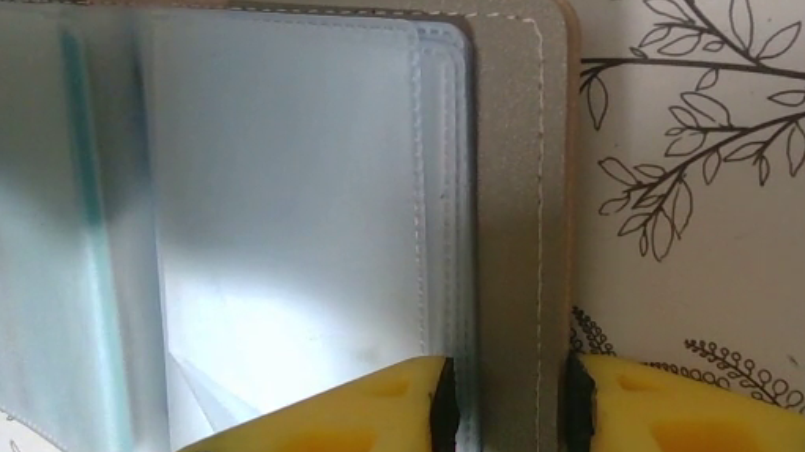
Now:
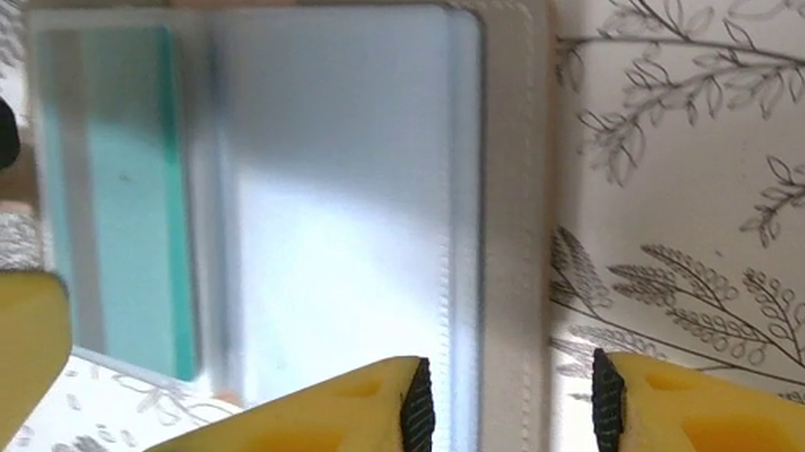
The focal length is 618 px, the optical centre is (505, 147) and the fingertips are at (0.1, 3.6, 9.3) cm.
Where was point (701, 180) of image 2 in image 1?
[773, 261]
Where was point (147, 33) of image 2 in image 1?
[49, 40]
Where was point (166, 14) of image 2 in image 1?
[70, 14]
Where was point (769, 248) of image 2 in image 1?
out of view
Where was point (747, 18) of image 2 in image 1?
out of view
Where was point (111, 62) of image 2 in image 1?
[9, 81]
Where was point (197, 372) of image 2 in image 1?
[135, 446]
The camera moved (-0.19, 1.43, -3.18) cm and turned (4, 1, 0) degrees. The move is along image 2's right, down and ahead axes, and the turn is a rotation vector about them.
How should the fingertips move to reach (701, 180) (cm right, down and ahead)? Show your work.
Same point in image 1: (773, 261)
Lens distortion: small
With the camera's turn undone = (773, 261) rotated by (-4, -1, 0) degrees = (764, 305)
Parallax in y = 305 - 180 = 125 px
Pixels from centre = 305 - 147 = 158 px
Depth = (focal length × move down - pixels from centre × move ahead) / parallax = (618 × 1.43 - 158 × (-3.18)) / 125 = (883.74 - (-502.44)) / 125 = 1386.18 / 125 = 11.1 cm
Right of the camera = (x - centre x) × depth / focal length = (701 - 505) × 11.1 / 618 = 3.5 cm
Down from the camera = (y - centre y) × depth / focal length = (180 - 147) × 11.1 / 618 = 0.6 cm
Offset = (right, down, depth) - fingertips = (3.5, 0.6, 11.1) - (0.1, 3.6, 9.3) = (3.4, -3.0, 1.8) cm
Between the fingers? no
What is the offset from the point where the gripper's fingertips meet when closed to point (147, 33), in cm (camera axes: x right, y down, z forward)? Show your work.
Same point in image 1: (49, 40)
Lens distortion: small
With the camera's turn undone = (49, 40) rotated by (-4, -1, 0) degrees = (37, 83)
Parallax in x = 37 - 147 = -110 px
Pixels from centre = 37 - 505 = -468 px
Depth = (focal length × move right - pixels from centre × move ahead) / parallax = (618 × (-0.19) - (-468) × (-3.18)) / (-110) = (-117.42 - 1488.24) / (-110) = -1605.66 / (-110) = 14.6 cm
Right of the camera = (x - centre x) × depth / focal length = (147 - 505) × 14.6 / 618 = -8.5 cm
Down from the camera = (y - centre y) × depth / focal length = (33 - 147) × 14.6 / 618 = -2.7 cm
Offset = (right, down, depth) - fingertips = (-8.5, -2.7, 14.6) - (0.1, 3.6, 9.3) = (-8.6, -6.3, 5.3) cm
Between the fingers? no
